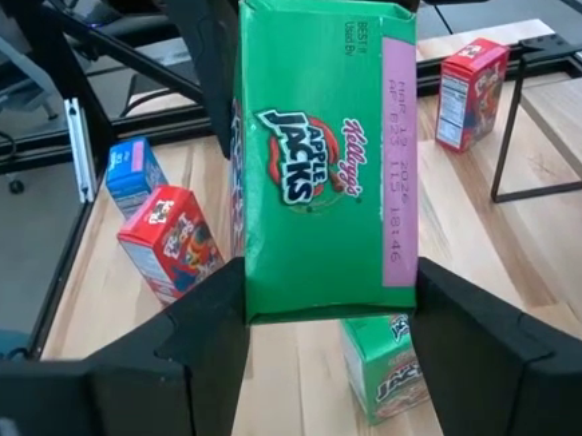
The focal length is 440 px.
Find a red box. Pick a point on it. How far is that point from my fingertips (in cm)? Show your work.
Where the fingertips would meet: at (329, 278), depth ≈ 10.9 cm
Red box: at (475, 66), depth ≈ 49.4 cm
Ahead = object depth - fingertip depth = 49.4 - 10.9 = 38.5 cm
Right of the fingertips ≈ 20.5 cm
Down from the fingertips ≈ -17.7 cm
Straight-line distance = √(ahead² + right² + down²) = √(38.5² + 20.5² + (-17.7)²) = 47.1 cm
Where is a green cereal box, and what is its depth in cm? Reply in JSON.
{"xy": [324, 162], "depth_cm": 8.8}
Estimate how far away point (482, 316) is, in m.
0.07
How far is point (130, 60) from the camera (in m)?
0.62
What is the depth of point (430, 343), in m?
0.09
